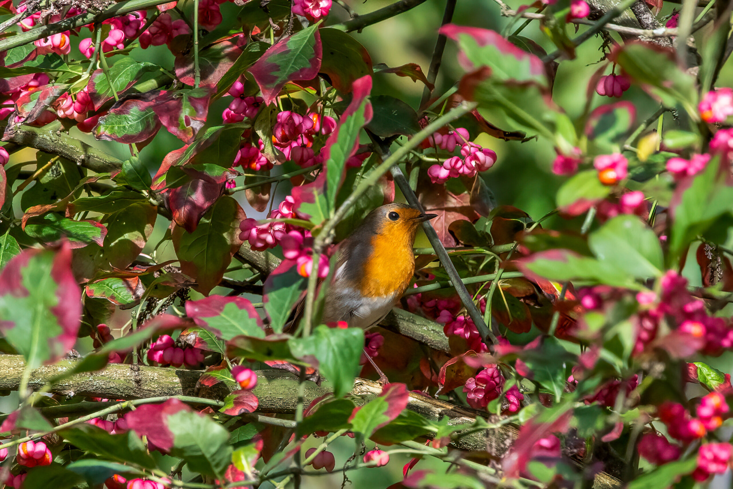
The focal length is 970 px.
Find the depth of the green leaf @ (210,243). Answer in mm. -> 592 millimetres
What distance is the spot at (51,230) from the camera at? Answer in mm. -> 570 millimetres
Say how far the green leaf @ (210,243) is from the spot at (163,416). Answer in mm. -> 217 millimetres
